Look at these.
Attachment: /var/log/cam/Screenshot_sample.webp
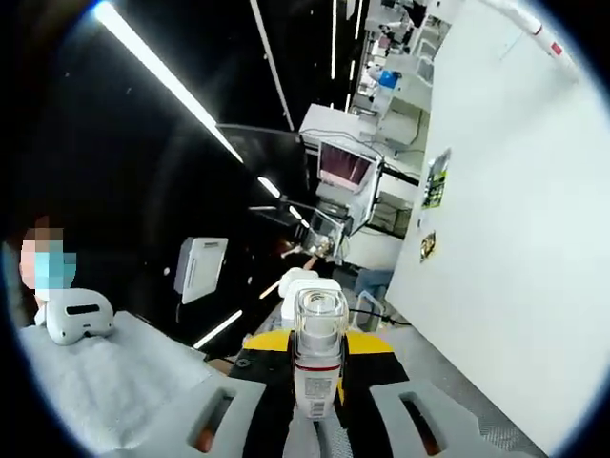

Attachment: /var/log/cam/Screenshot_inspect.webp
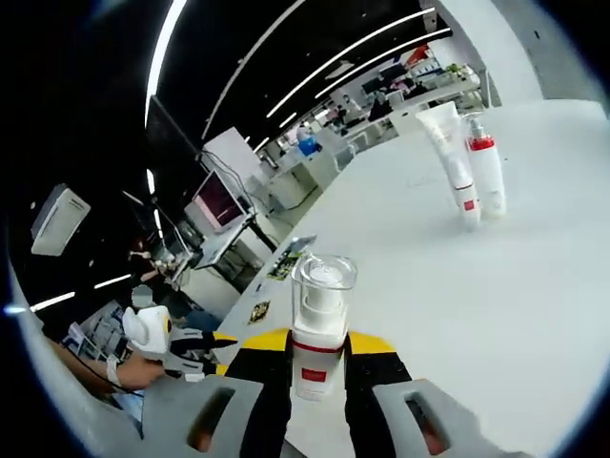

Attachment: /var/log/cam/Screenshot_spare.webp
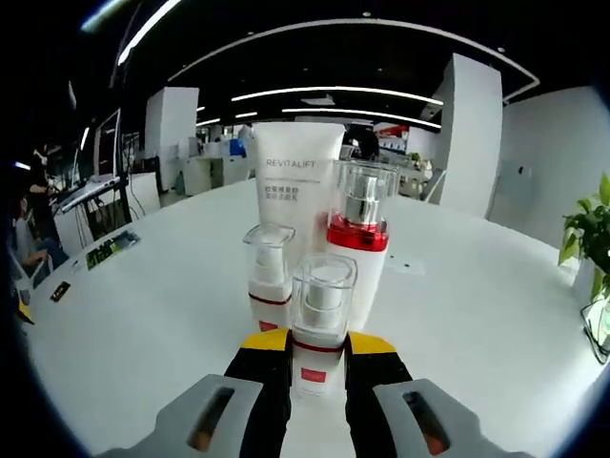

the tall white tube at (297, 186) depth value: 121 millimeters
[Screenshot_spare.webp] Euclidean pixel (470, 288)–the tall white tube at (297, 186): 324 millimeters
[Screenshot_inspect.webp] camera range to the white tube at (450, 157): 210 millimeters
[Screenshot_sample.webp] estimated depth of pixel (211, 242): 2632 millimeters
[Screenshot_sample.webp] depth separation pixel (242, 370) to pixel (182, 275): 2209 millimeters
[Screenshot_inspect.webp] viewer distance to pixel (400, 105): 2067 millimeters
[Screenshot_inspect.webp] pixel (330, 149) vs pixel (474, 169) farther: Pixel (330, 149)
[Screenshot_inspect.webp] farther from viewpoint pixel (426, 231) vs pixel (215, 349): Pixel (215, 349)
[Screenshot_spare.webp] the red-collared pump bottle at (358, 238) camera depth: 111 millimeters
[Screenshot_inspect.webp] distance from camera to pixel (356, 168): 860 millimeters
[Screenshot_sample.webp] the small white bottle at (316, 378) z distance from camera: 101 millimeters
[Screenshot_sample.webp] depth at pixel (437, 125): 484 millimeters
